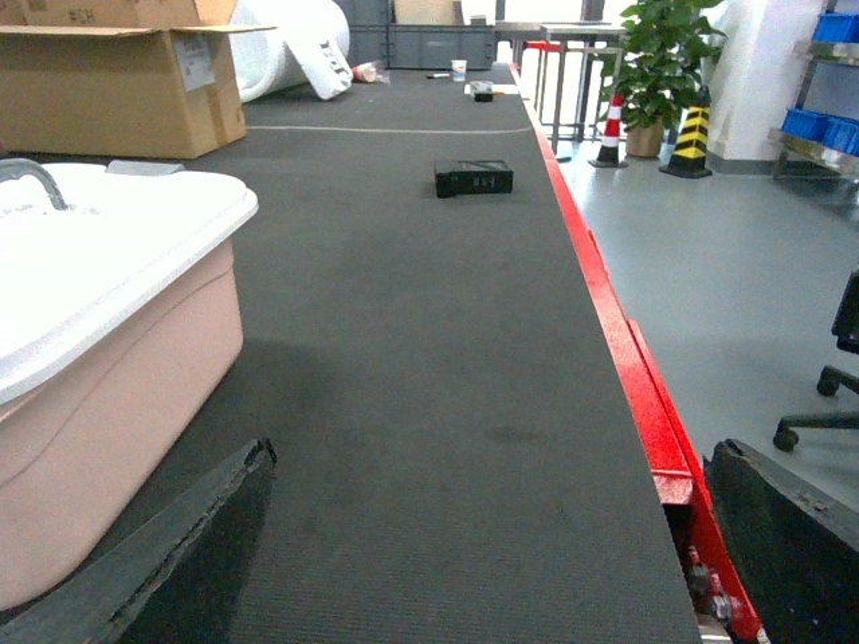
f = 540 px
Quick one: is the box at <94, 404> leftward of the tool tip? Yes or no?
yes
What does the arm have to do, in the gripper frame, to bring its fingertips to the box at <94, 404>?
left by 200 mm; down by 112 mm; forward by 158 mm
